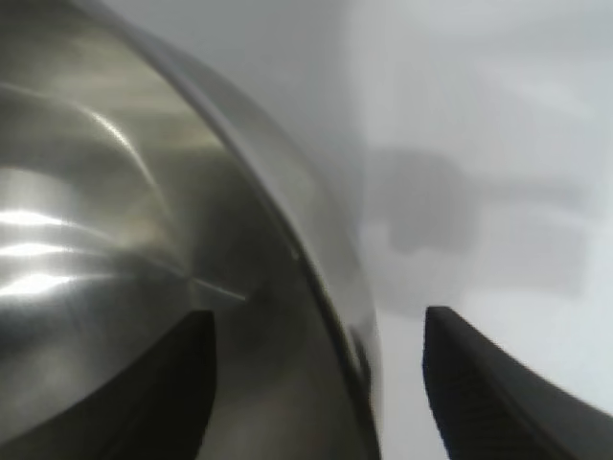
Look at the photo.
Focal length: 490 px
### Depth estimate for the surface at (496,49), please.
roughly 0.160 m

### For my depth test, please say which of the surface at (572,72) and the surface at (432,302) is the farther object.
the surface at (432,302)

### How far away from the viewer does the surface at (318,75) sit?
roughly 0.182 m

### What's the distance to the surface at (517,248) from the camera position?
roughly 0.168 m

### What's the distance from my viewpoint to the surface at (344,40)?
roughly 0.177 m

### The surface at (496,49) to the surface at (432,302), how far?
roughly 0.089 m

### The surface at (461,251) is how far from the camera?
roughly 0.175 m

